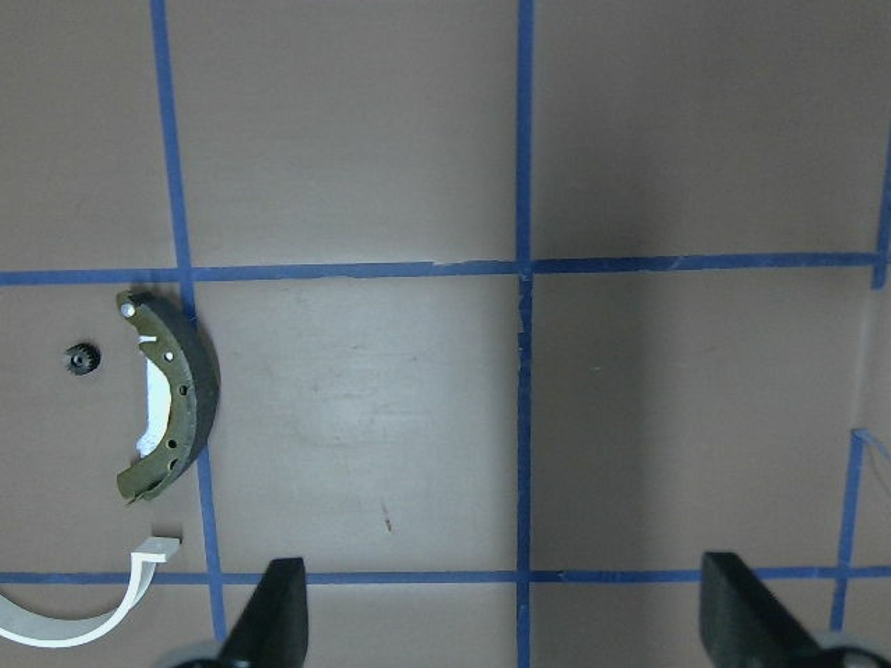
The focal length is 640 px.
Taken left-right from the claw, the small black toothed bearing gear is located 27.7 centimeters to the left.
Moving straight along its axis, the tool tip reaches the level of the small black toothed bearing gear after 30.5 centimeters.
